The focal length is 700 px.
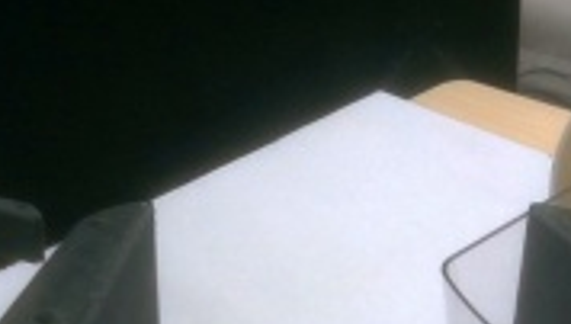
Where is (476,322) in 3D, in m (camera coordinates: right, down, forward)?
(0.045, 0.038, 0.164)

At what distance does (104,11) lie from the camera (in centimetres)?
90.7

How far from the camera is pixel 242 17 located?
103.7cm

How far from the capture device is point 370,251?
0.457 m

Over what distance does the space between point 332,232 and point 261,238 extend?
50mm

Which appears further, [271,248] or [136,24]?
[136,24]

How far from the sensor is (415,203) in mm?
496

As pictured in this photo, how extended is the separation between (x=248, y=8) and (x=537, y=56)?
1.279 m

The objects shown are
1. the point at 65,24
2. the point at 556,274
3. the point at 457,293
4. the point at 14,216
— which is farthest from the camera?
the point at 65,24

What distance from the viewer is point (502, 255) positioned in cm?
18.9

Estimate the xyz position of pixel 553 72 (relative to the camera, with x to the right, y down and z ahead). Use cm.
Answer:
(74.7, -24.9, 197.4)

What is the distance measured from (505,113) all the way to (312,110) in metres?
0.590

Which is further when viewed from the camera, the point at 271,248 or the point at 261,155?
the point at 261,155

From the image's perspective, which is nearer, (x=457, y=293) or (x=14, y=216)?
(x=457, y=293)

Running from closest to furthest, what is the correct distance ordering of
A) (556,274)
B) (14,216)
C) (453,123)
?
(556,274), (14,216), (453,123)

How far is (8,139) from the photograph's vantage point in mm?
882

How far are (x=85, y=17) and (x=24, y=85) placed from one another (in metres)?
0.115

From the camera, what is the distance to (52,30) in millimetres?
875

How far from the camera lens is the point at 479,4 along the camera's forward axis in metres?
1.351

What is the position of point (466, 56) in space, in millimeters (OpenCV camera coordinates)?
(352, -204, 1377)

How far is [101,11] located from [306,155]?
45.0 centimetres

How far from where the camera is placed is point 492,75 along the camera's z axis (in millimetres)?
1444

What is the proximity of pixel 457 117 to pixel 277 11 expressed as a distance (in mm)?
519
